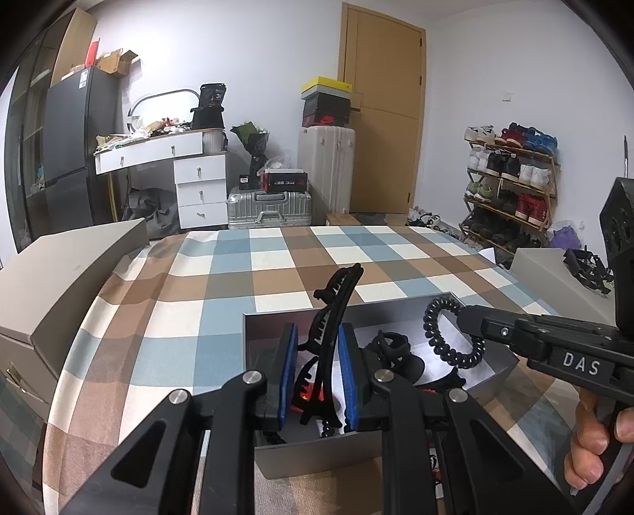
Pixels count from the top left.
Need the farther of the spot at pixel (329,479) and the spot at pixel (225,180) from the camera.
Given the spot at pixel (329,479) and the spot at pixel (225,180), the farther one from the lens is the spot at pixel (225,180).

For this image, determine the depth of the spot at pixel (339,322).
The spot at pixel (339,322) sits 12.4 cm from the camera.

Depth of the spot at pixel (318,471) from the viewer?
In camera coordinates, the spot at pixel (318,471) has a depth of 11.5 cm.

Determine the distance from the spot at pixel (329,479) to the spot at pixel (125,272).
A straight line from the spot at pixel (329,479) to the spot at pixel (125,272) would be 38.3 cm long.

Determine the distance from the spot at pixel (180,159) to the spot at pixel (358,160).
The distance from the spot at pixel (180,159) to the spot at pixel (358,160) is 145.9 cm.

Please give distance of the spot at pixel (339,322) from the spot at pixel (225,180).
The real-world distance between the spot at pixel (339,322) and the spot at pixel (225,180) is approximately 150.2 cm.

From this vantage point, how far off is the spot at pixel (180,159)?
In this image, the depth of the spot at pixel (180,159) is roughly 120.6 cm.

Tell me how far into the scene the spot at pixel (358,160) sits, measured from the camera.
The spot at pixel (358,160) lies at roughly 198.0 cm from the camera.

